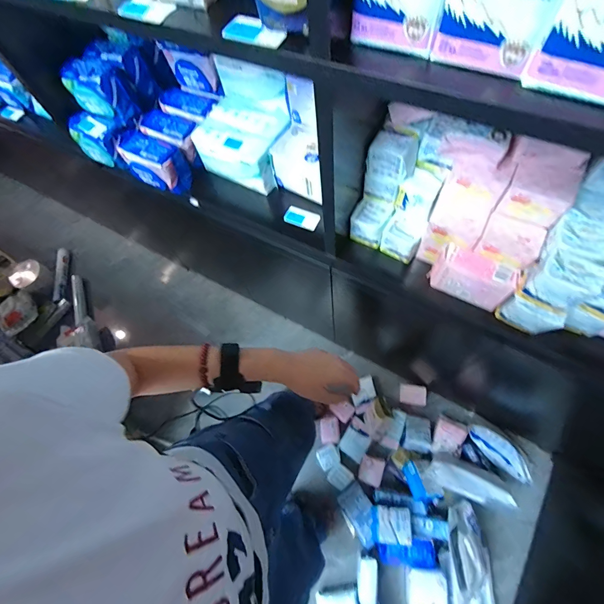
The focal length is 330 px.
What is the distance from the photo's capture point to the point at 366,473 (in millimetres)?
1111

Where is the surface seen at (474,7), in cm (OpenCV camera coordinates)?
(15.4, -26.3, 29.0)

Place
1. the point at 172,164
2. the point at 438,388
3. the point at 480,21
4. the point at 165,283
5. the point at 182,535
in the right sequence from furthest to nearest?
the point at 165,283
the point at 438,388
the point at 172,164
the point at 480,21
the point at 182,535

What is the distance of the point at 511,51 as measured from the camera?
30.1cm

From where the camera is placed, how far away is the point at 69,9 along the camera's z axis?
1.779ft

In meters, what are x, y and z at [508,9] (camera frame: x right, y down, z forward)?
(0.177, -0.251, 0.279)

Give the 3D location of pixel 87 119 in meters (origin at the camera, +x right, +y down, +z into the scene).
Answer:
(-0.559, -0.477, 0.848)

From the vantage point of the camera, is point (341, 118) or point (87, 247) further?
point (87, 247)

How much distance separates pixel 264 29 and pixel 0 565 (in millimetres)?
513

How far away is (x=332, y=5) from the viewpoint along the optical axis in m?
0.32

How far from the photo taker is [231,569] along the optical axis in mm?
242

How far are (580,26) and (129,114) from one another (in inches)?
37.33

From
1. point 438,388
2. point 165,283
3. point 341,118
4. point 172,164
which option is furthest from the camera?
point 165,283

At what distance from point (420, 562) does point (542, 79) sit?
3.959 ft

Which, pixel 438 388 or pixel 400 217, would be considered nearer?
pixel 400 217

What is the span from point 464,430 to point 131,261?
171.9cm

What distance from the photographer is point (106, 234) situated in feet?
5.82

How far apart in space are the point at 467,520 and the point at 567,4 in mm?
1162

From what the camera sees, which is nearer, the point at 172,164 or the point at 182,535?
the point at 182,535

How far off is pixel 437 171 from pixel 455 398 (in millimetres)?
979

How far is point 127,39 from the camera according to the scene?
809 millimetres

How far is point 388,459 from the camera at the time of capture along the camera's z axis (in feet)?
3.70

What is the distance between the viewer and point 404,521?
96.4 centimetres
